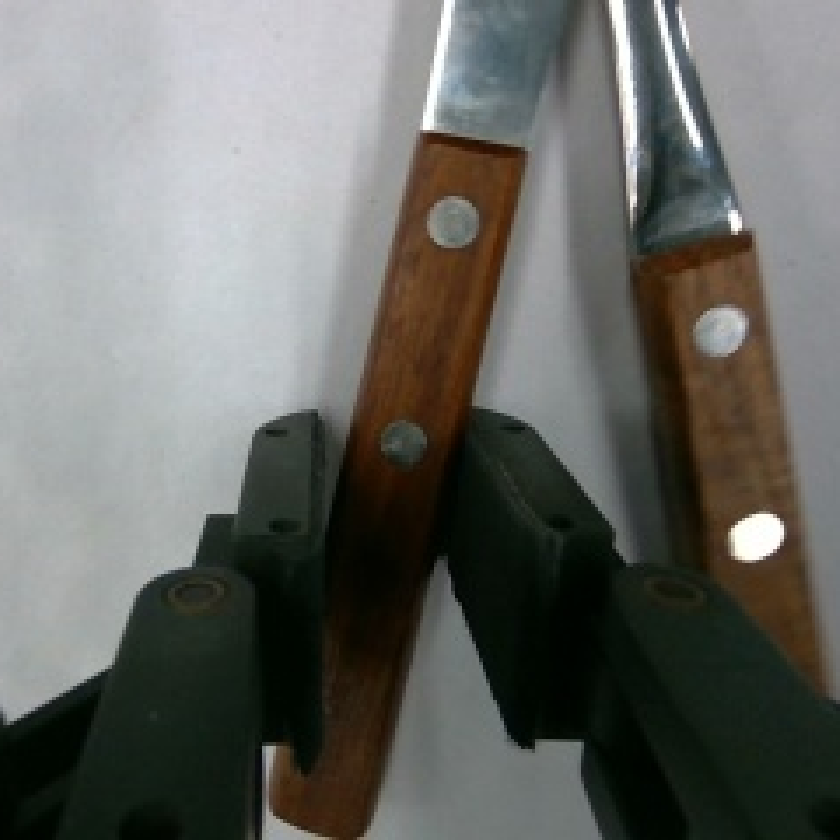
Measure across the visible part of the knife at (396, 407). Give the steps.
Physical span ≈ 1.2 cm
Edge pixels: (360, 398), (462, 423)
Span in pixels = √((462 - 360)² + (423 - 398)²) = 105 px
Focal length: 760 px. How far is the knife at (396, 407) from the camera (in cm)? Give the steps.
Depth = focal length × physical span / span in pixels = 760 × 1.2 / 105 = 8.7 cm
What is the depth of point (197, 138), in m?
0.101
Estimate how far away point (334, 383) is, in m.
0.105
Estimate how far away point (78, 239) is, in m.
0.105
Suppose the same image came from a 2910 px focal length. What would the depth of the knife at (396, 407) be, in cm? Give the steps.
Depth = focal length × physical span / span in pixels = 2910 × 1.2 / 105 = 33.3 cm
